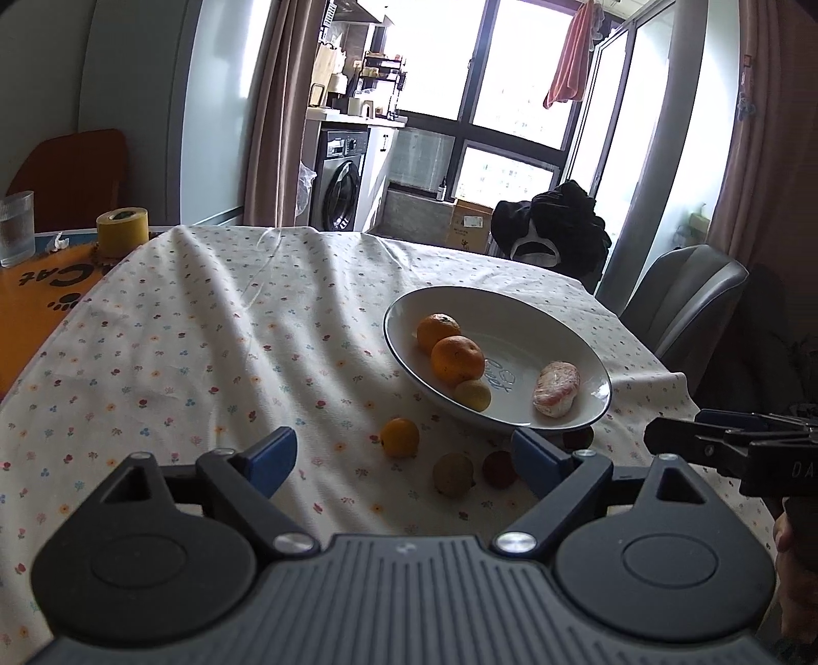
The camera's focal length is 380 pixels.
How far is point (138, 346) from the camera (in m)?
0.268
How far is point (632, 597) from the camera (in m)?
0.040
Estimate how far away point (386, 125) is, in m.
2.156
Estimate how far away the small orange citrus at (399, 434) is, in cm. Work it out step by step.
Physical span ~ 2.7 cm
Endpoints: (399, 418), (399, 459)
Span in pixels = 459 - 418 = 41 px
Depth = focal length * physical span / span in pixels = 380 * 2.7 / 41 = 25.0 cm
